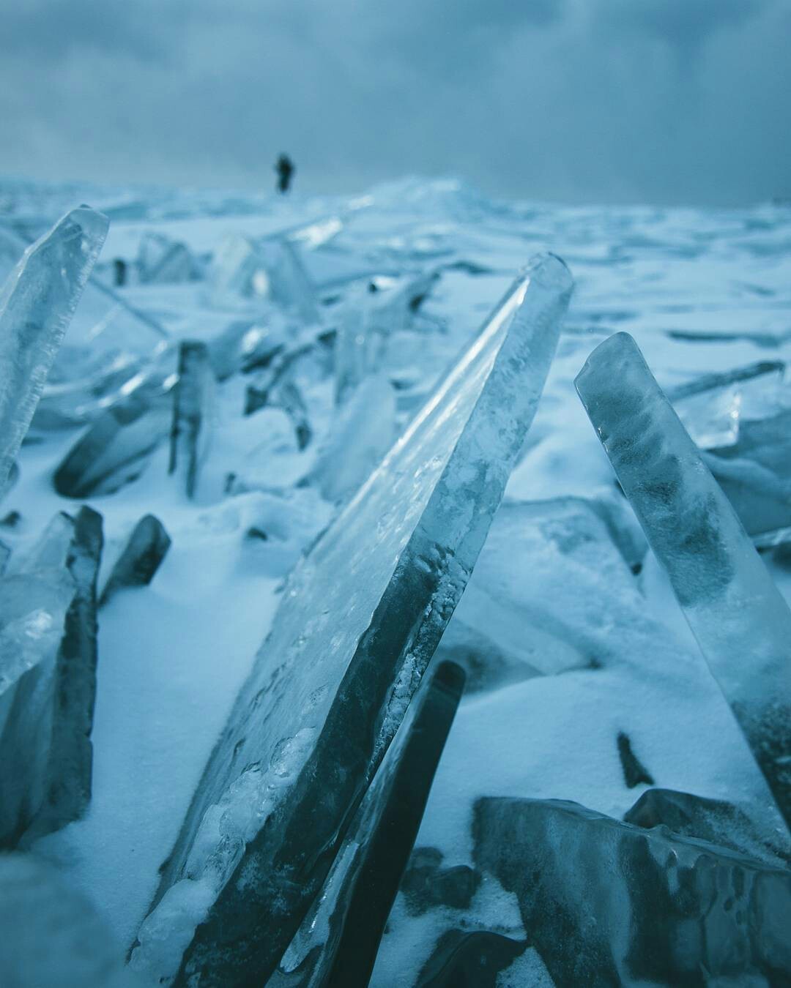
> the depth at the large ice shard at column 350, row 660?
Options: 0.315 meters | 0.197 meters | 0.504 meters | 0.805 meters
0.504 meters
